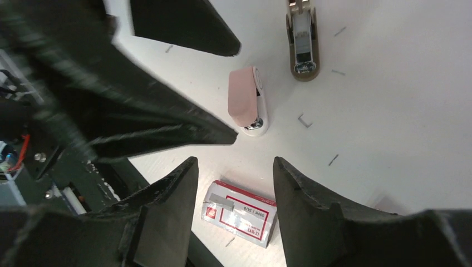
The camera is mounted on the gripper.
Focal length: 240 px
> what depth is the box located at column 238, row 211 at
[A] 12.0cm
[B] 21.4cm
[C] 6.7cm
[B] 21.4cm
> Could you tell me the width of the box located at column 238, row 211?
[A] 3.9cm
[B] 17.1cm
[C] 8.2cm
[A] 3.9cm
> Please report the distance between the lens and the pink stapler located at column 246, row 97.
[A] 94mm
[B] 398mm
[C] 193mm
[C] 193mm
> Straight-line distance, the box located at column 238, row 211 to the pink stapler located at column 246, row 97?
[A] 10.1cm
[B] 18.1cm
[A] 10.1cm
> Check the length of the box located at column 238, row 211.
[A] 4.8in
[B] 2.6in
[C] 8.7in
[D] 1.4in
[B] 2.6in
